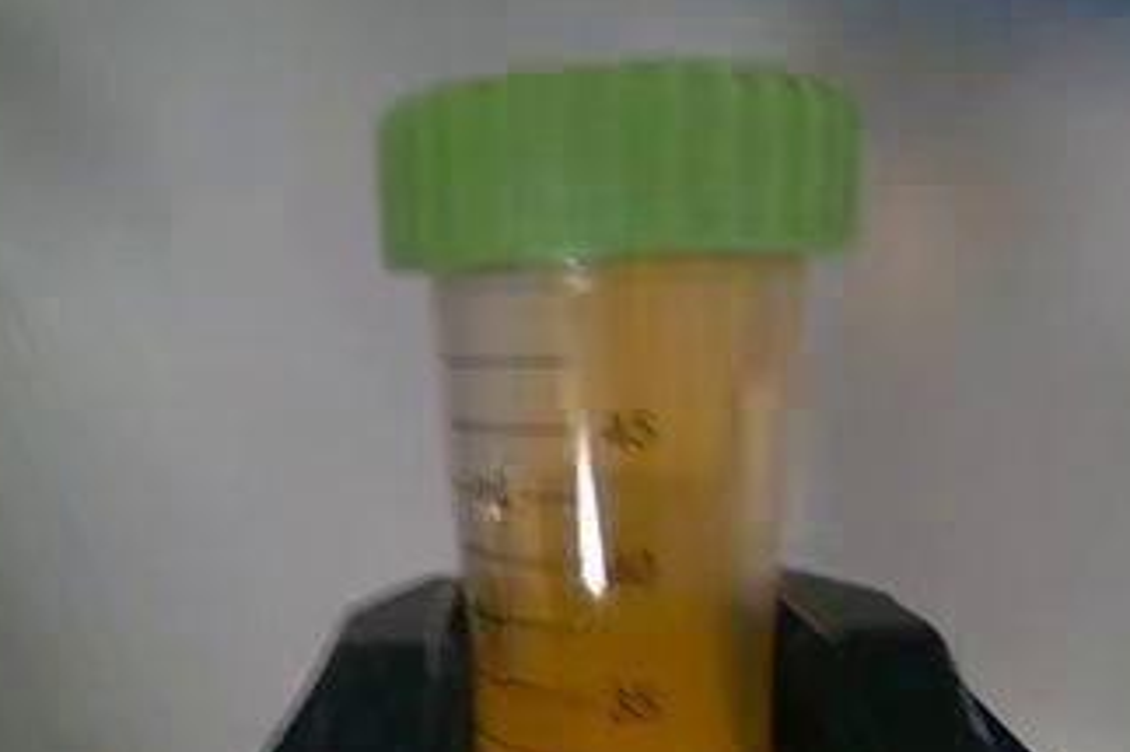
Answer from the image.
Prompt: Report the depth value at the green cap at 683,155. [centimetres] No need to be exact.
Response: Looks like 8 cm.

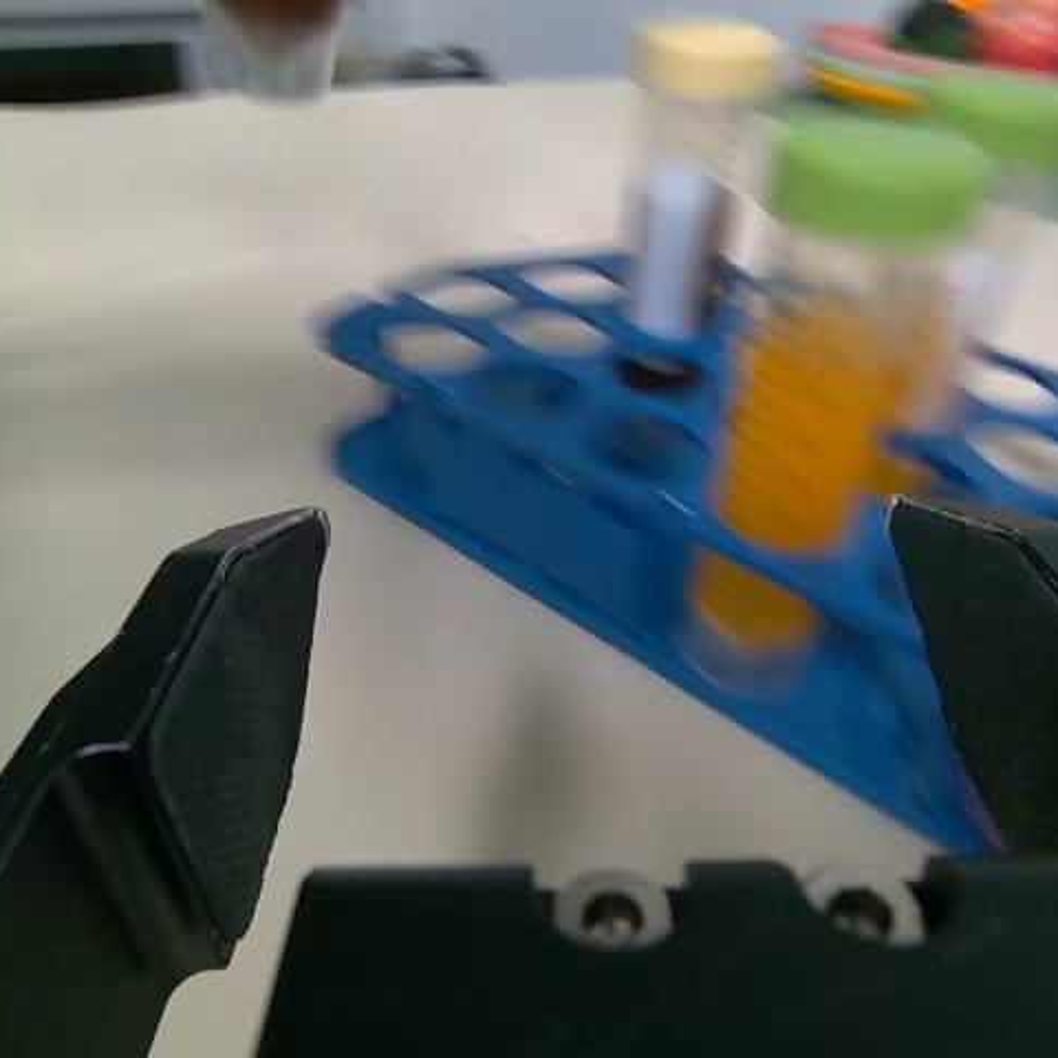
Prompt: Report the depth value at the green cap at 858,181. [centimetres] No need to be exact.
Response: Looks like 13 cm.

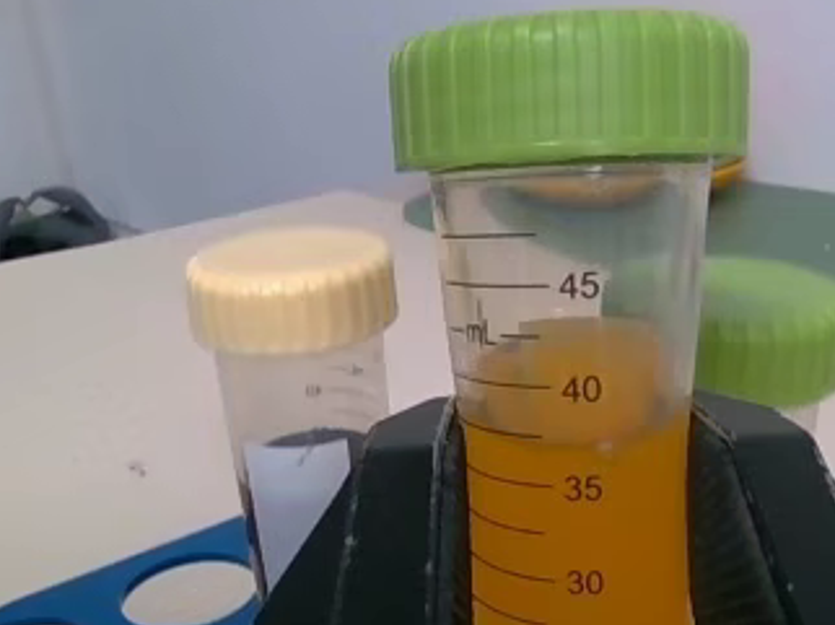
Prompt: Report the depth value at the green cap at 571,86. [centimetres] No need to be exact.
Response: Looks like 8 cm.

